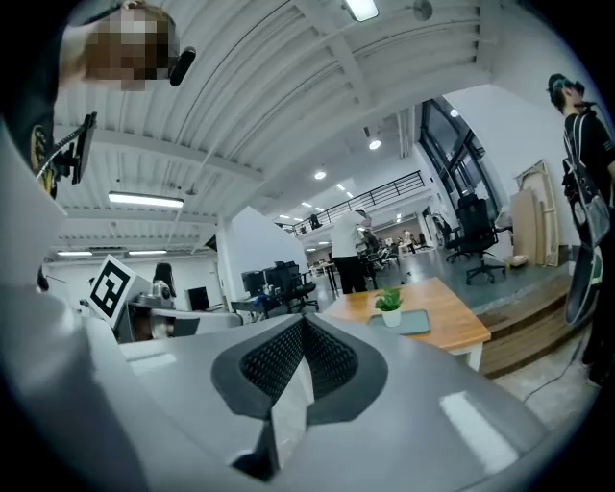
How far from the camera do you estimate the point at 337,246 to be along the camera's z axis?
1.863m

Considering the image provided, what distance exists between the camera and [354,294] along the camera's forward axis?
57.82 inches

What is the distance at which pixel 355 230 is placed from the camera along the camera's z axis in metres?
1.798
